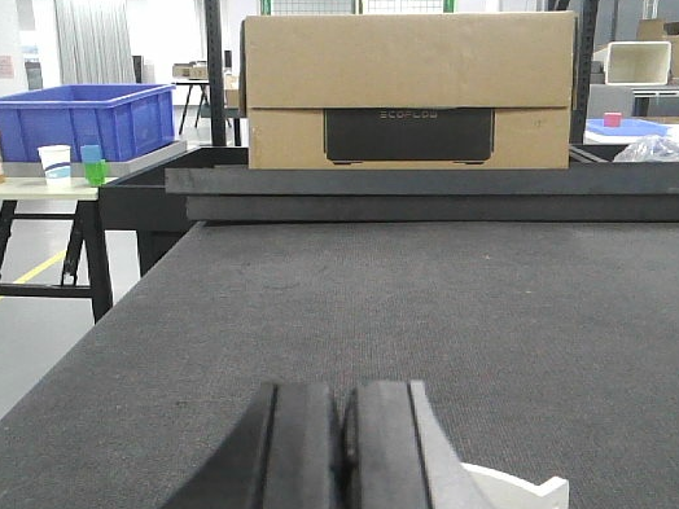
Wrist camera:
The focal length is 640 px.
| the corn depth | Not in this picture. |
| straight-line distance the spot at (349, 481) to the spot at (529, 215) | 91.2 cm. |
| blue bin position in the image | (82, 121) |
| closest to lens, the side table at (21, 187) or the spot at (588, 394) | The spot at (588, 394). |
